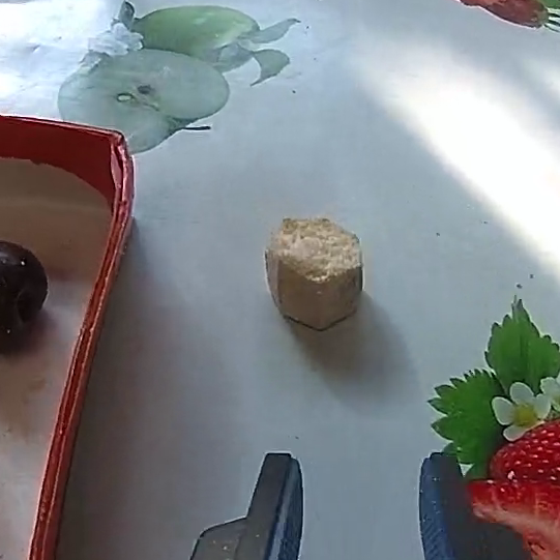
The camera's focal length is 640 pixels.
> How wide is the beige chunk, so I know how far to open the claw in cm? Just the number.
2.5
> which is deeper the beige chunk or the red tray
beige chunk
